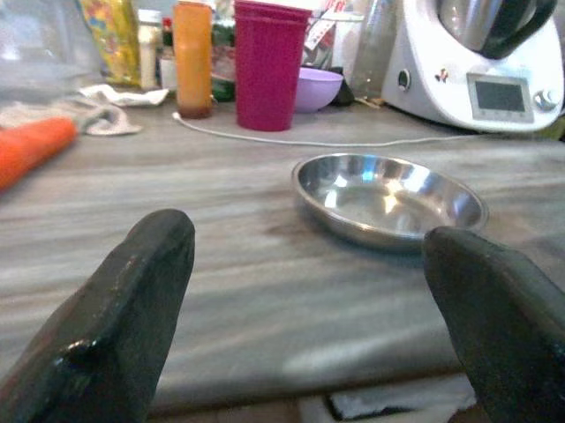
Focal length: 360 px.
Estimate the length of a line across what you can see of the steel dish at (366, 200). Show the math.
Real size ≈ 14.2 cm
Endpoints: (297, 191), (486, 217)
Size in pixels = √((486 − 297)² + (217 − 191)²) = 191 px
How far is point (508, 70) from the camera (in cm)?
62.1
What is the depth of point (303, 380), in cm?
17.7
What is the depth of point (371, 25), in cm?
74.6
